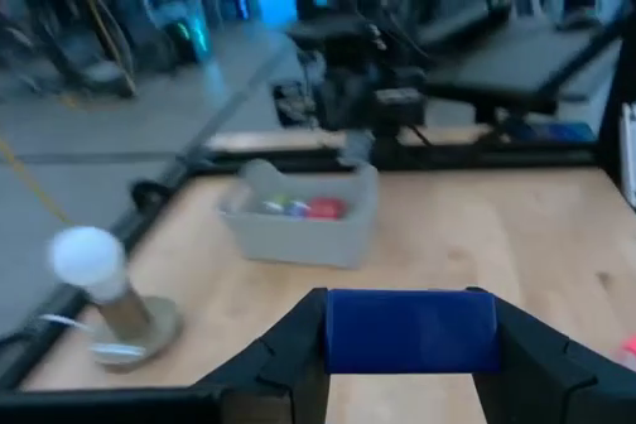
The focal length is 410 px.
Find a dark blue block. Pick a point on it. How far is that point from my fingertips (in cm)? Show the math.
Where the fingertips would meet: pixel (398, 302), depth ≈ 11.0 cm
Dark blue block: pixel (400, 332), depth ≈ 8.9 cm
Ahead = object depth - fingertip depth = 8.9 - 11.0 = -2.1 cm
Right of the fingertips ≈ -0.1 cm
Down from the fingertips ≈ 0.3 cm
Total distance = √(ahead² + right² + down²) = √((-2.1)² + (-0.1)² + 0.3²) = 2.1 cm
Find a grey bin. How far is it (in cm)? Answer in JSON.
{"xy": [276, 237], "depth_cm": 52.3}
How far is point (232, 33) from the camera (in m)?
5.223
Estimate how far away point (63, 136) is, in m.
3.198
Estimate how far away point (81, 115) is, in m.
3.544
